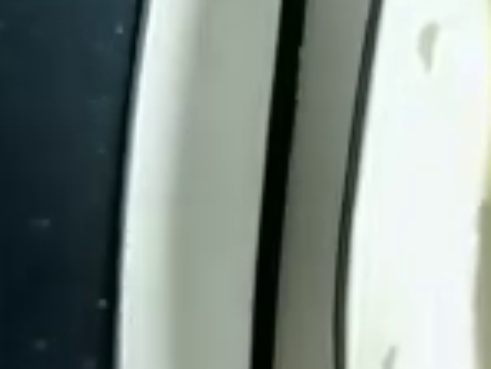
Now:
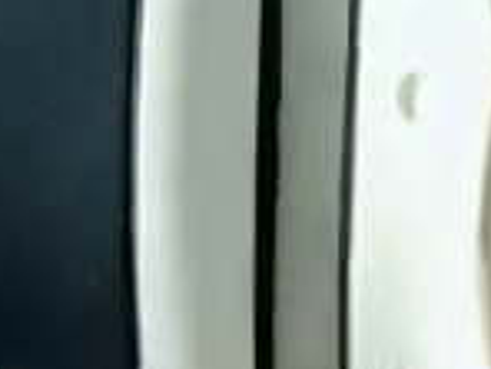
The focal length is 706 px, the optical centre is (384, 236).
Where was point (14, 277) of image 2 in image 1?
out of view
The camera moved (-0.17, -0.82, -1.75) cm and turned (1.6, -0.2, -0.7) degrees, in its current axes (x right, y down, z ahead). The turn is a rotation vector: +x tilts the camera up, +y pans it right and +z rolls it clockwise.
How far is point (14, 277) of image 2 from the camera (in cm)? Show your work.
Match in image 1: out of view, so can't triangulate
Estimated depth ≈ 11.0 cm
